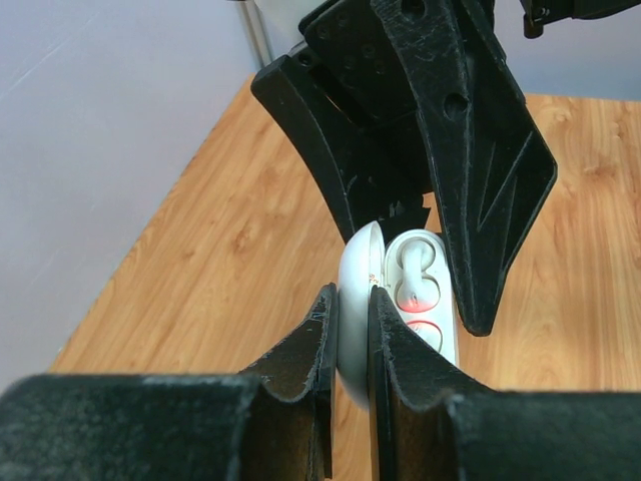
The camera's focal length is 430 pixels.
[INFO] estimated depth of the point at (x=505, y=234) (mm): 165
[INFO] the point at (x=571, y=140) distance from viewpoint (mm): 584
[INFO] depth of the point at (x=508, y=179) (mm): 163
[INFO] estimated depth of the point at (x=243, y=143) (mm): 702
[INFO] sensor-to-point at (x=183, y=287) distance (mm): 556
[INFO] camera depth of the point at (x=80, y=105) (mm): 512
[INFO] the point at (x=27, y=33)–the point at (x=571, y=140) distance (mm): 658
